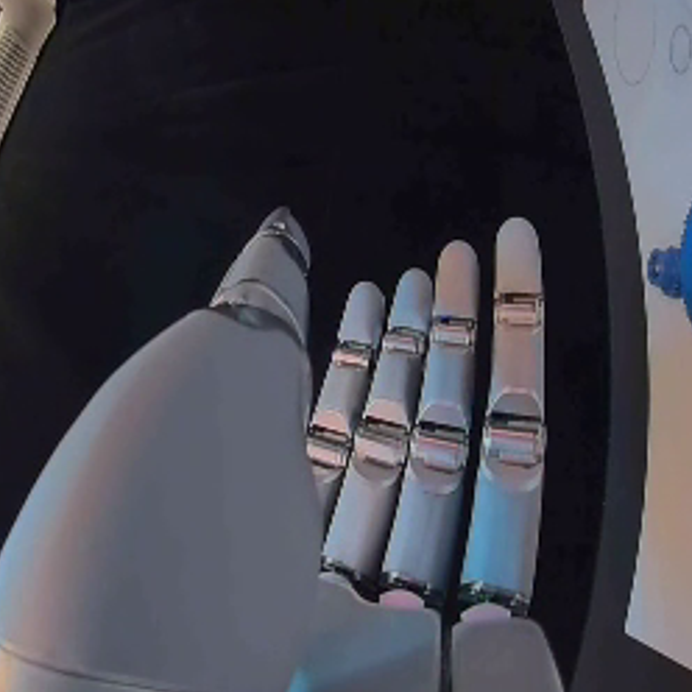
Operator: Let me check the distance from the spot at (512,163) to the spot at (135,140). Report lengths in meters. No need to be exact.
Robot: 0.80 m.
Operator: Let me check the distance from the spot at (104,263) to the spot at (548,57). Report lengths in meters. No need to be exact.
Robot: 1.01 m.
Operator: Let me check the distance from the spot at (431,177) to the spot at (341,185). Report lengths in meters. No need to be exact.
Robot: 0.16 m.
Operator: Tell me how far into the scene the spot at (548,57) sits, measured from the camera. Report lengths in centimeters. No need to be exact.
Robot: 69 cm.
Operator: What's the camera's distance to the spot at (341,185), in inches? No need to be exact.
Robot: 26 in.
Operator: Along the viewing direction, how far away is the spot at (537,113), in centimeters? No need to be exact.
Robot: 66 cm.
